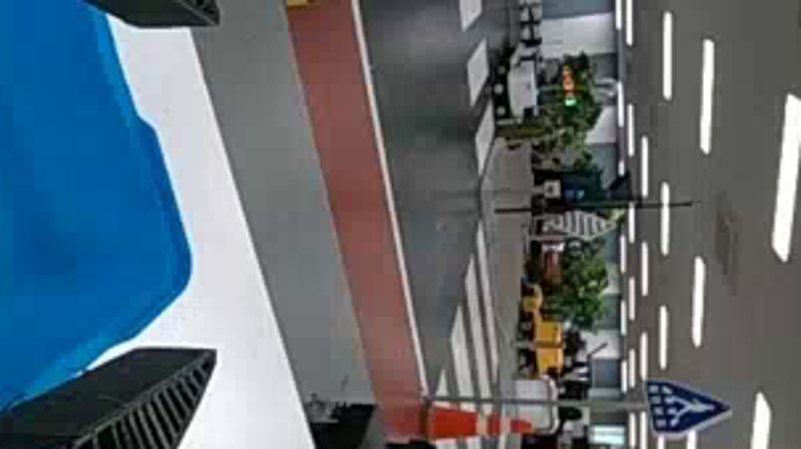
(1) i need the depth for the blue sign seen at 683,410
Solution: About 349.5 cm.
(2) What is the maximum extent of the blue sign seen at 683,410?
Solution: About 48.1 cm.
